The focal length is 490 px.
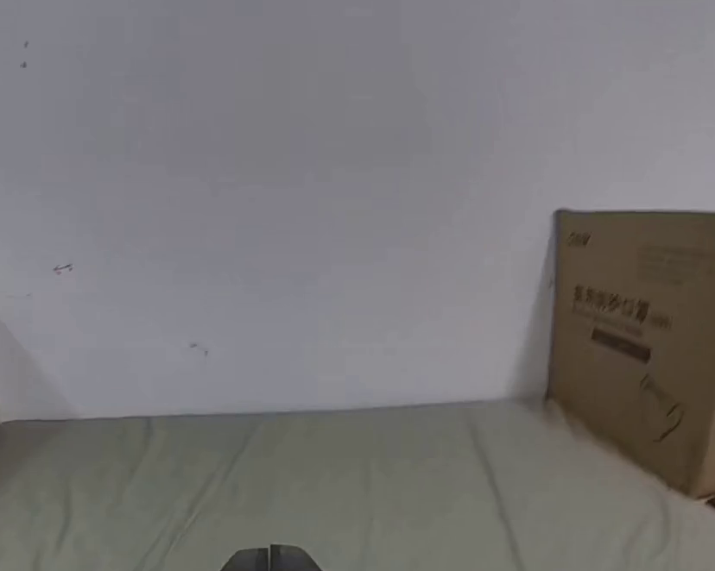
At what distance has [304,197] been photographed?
1.150 meters

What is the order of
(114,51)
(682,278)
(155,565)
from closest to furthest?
(155,565), (682,278), (114,51)

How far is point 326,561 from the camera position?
0.588 m

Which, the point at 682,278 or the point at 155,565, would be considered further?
the point at 682,278

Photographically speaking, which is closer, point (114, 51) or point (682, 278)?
point (682, 278)

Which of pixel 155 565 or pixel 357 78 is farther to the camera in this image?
pixel 357 78

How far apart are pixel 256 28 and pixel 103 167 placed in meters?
0.504

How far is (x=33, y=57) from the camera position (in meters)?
0.988

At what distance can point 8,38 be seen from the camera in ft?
3.169

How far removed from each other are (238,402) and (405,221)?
60.7cm

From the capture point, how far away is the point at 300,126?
1132mm

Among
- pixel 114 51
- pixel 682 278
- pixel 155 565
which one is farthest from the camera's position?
pixel 114 51

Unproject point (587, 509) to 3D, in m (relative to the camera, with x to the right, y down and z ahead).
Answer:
(0.398, 0.352, 0.712)

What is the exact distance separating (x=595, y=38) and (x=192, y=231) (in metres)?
1.239

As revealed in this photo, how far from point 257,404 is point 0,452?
636 mm

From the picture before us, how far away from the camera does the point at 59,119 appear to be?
102.0 cm

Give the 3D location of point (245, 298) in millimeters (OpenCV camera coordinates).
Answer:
(-265, 30, 1147)

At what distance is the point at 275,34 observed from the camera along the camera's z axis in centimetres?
109.7

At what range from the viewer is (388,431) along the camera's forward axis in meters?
1.045

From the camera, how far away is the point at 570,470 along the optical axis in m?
0.852

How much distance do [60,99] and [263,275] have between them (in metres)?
0.684

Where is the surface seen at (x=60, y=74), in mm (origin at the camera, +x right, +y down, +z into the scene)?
(-708, -559, 1008)

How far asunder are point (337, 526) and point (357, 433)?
1.193ft
